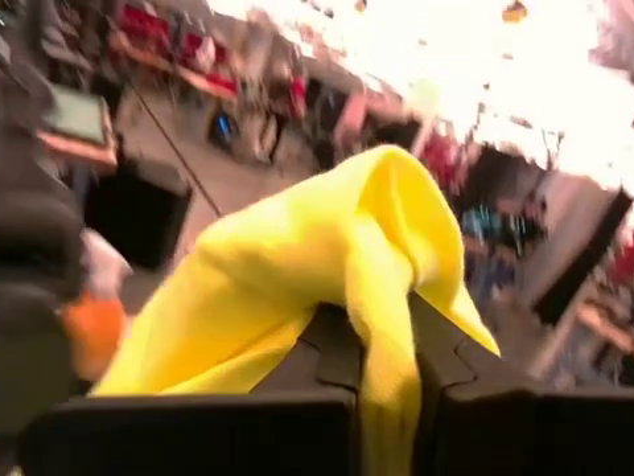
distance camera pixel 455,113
4.22 metres

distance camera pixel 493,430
0.04 metres

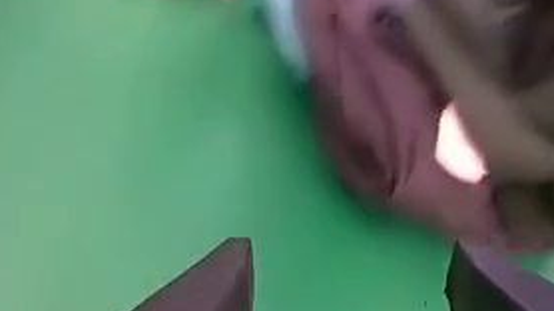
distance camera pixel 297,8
0.47 metres

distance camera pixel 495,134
0.39 metres

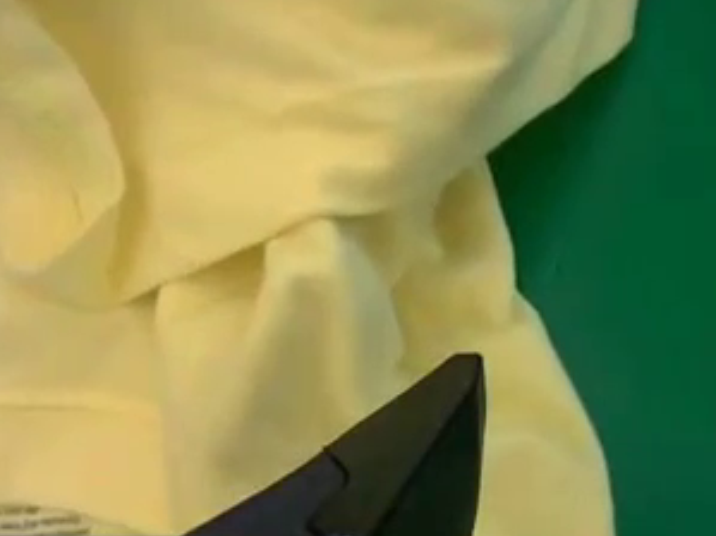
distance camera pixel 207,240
0.16 metres

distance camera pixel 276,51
0.15 metres

